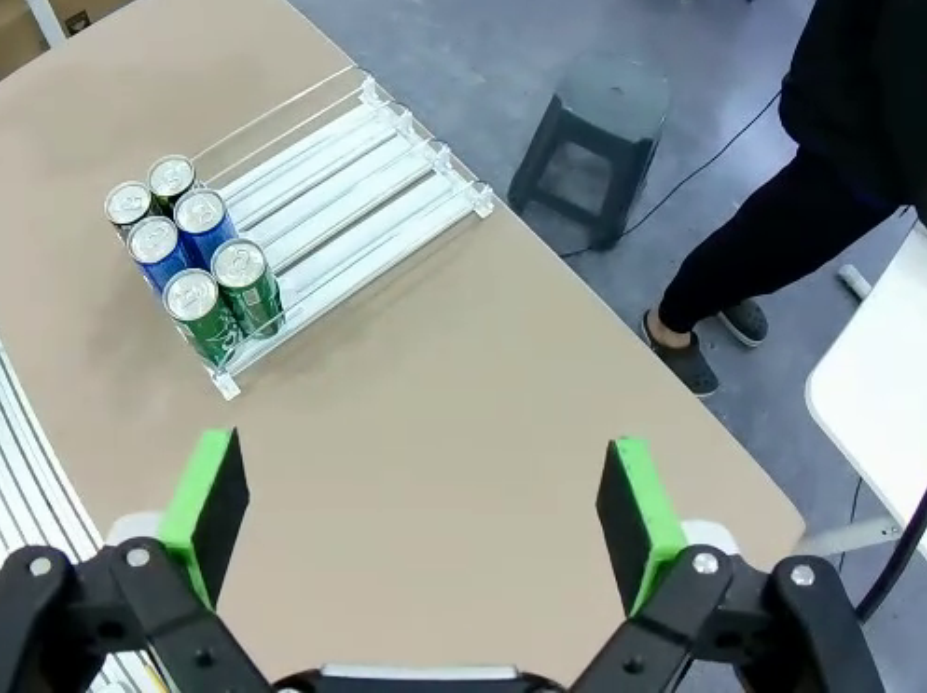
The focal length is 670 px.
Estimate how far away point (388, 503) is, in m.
0.637
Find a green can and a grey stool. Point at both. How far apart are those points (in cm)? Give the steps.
Green can: pixel (249, 284), depth ~ 59.6 cm
Grey stool: pixel (608, 107), depth ~ 148.6 cm
Gap in the image plane ~ 71.6 cm
Depth gap = 148.6 - 59.6 = 89.0 cm
Distance = sqrt(gap in the image plane**2 + depth gap**2) = sqrt(71.6**2 + 89.0**2) = 114.2 cm
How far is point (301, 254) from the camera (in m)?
0.761
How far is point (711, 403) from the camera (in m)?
1.599
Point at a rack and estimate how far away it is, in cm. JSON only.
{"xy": [344, 200], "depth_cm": 79.6}
